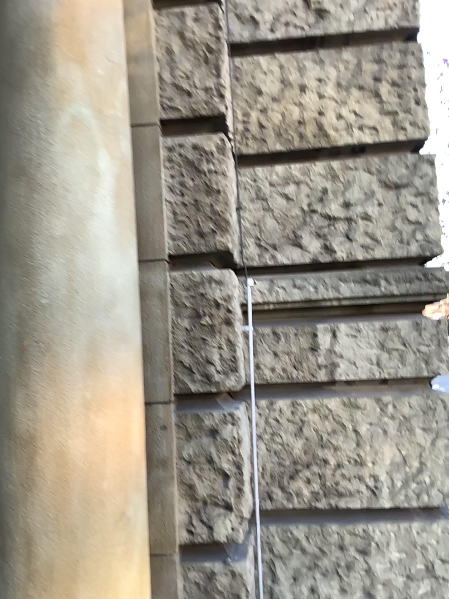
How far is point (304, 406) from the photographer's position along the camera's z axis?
7.61 feet

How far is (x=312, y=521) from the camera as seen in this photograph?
90.6 inches

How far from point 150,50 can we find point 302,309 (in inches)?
47.8

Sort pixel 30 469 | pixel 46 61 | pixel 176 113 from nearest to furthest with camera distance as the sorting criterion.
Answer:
1. pixel 30 469
2. pixel 46 61
3. pixel 176 113

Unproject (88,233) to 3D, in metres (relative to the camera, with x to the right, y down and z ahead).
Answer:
(-0.35, -0.17, 1.43)

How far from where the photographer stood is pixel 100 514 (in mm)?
1357

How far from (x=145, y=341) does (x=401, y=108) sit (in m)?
1.50

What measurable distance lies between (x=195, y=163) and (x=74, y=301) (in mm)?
877

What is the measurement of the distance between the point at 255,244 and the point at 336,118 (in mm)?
655

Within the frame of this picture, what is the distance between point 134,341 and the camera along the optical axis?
148cm

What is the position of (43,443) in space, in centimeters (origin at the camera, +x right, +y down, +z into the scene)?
(-44, 35, 134)

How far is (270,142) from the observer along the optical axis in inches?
96.6

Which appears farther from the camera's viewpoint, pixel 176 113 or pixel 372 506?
pixel 372 506

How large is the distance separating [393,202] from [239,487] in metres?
1.34

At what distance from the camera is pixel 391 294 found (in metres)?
2.30

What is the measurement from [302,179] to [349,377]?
34.6 inches

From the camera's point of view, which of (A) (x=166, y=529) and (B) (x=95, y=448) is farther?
(A) (x=166, y=529)

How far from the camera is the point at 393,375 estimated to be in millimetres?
2309

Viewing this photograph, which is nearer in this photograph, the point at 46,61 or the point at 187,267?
the point at 46,61

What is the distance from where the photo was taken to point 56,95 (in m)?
1.43

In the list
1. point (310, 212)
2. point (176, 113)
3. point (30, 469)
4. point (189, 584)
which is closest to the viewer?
point (30, 469)

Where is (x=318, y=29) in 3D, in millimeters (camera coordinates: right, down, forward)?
(418, -1205, 2475)

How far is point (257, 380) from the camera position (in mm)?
2361
